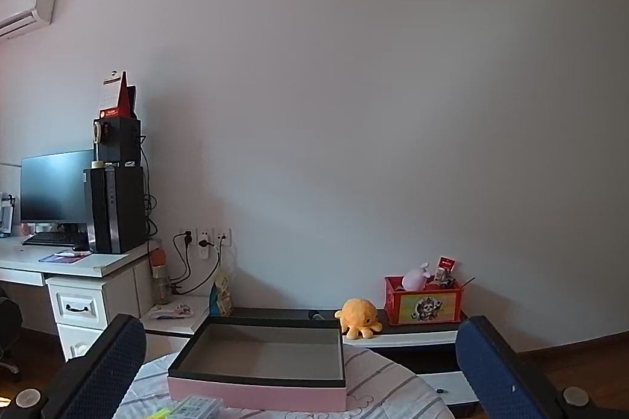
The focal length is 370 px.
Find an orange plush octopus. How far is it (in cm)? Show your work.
Position in the image: (359, 316)
Edge pixels: (350, 299), (366, 339)
Size in pixels = sqrt((366 - 350)^2 + (339 - 299)^2) = 43 px
Physical size: about 17.7 cm
Distance from the camera = focal length * physical size / size in pixels = 370 * 17.7 / 43 = 152.3 cm
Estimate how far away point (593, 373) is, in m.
1.45
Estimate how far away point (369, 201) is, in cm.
168.4
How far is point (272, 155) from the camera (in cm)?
169.1
